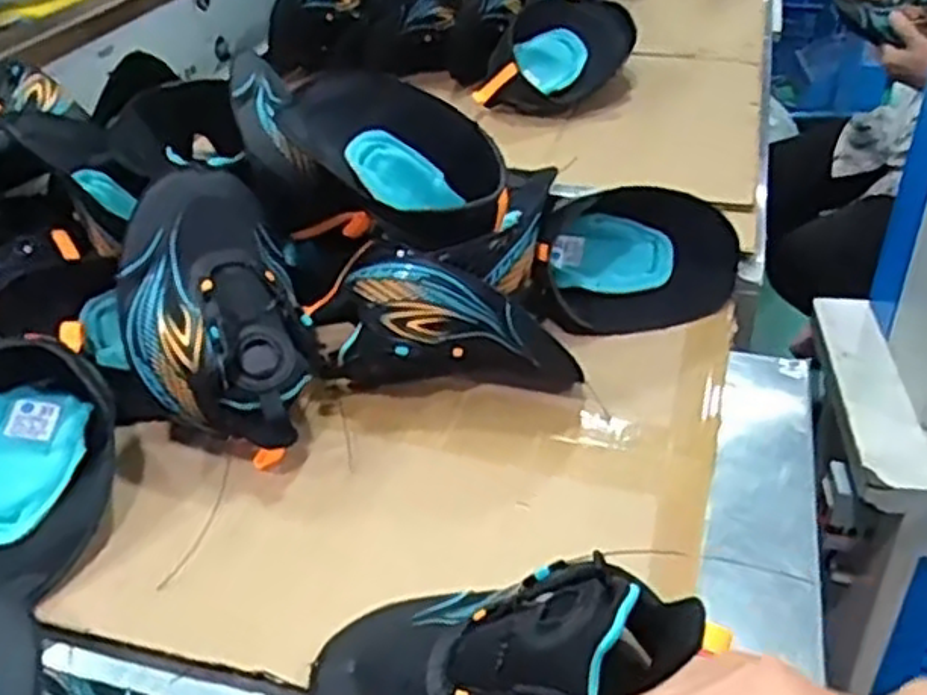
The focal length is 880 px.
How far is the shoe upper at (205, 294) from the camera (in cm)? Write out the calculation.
Opposite edges: (169, 173), (282, 454)
Physical size ≈ 21.0 cm
Size in the image = √((282 − 169)² + (454 − 173)²) = 303 px
Distance from the camera = focal length × physical size ÷ size in the image = 880 × 21.0 ÷ 303 = 61.0 cm
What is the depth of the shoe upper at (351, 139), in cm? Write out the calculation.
Opposite edges: (241, 137), (505, 180)
Physical size ≈ 20.8 cm
Size in the image = √((505 − 241)² + (180 − 137)²) = 267 px
Distance from the camera = focal length × physical size ÷ size in the image = 880 × 20.8 ÷ 267 = 68.6 cm
